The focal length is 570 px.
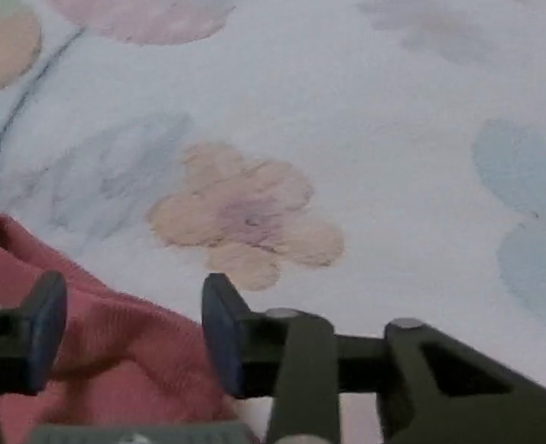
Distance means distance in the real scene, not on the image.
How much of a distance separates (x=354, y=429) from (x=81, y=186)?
132 millimetres

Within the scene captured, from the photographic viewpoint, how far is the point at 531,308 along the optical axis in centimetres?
22.8

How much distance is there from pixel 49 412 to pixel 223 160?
0.424 ft

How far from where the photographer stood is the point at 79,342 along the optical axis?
14.6 cm

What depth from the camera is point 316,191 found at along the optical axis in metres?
0.238

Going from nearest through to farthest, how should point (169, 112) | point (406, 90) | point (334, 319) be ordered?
point (334, 319)
point (169, 112)
point (406, 90)

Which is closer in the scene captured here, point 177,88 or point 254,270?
point 254,270

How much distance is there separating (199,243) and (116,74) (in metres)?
0.097

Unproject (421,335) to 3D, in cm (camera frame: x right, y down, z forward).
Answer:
(2.6, 2.0, 9.6)

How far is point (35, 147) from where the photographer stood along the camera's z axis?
0.695ft

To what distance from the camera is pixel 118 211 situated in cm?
20.6

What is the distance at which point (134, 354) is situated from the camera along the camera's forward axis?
14.9cm

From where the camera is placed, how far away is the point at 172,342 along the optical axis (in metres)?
0.150

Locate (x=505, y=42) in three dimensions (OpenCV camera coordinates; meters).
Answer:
(0.164, -0.114, 0.354)

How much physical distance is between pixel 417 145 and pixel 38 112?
0.177m

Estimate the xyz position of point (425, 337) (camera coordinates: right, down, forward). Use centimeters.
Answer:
(2.7, 2.0, 9.5)

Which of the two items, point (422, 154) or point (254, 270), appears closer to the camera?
point (254, 270)

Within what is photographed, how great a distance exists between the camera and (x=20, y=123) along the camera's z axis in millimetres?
216

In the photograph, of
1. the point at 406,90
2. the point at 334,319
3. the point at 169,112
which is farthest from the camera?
the point at 406,90

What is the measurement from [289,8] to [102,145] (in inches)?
6.16

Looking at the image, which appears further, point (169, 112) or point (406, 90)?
point (406, 90)

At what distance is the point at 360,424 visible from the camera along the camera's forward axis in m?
0.166

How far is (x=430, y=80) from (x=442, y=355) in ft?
0.799
